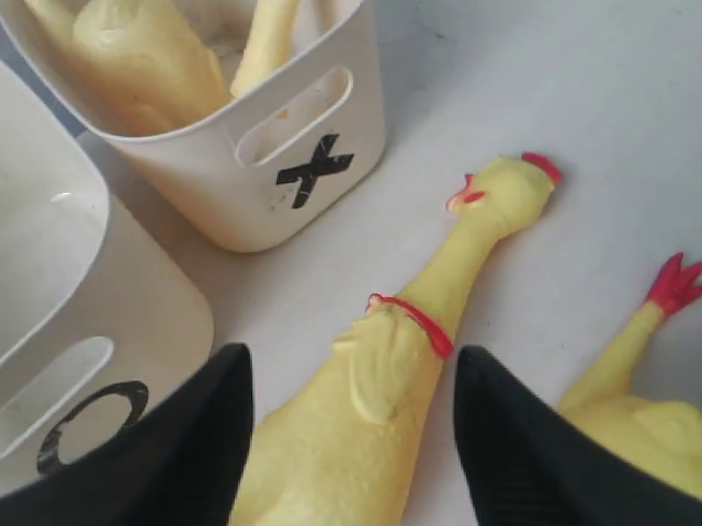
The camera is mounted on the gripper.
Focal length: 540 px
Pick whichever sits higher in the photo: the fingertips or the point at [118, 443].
The fingertips

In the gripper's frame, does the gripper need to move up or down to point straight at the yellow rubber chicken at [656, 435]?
down

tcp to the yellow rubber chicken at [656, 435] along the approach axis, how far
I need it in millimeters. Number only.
73

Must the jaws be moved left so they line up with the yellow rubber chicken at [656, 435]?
No

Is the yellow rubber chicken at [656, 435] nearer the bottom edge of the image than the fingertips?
Yes

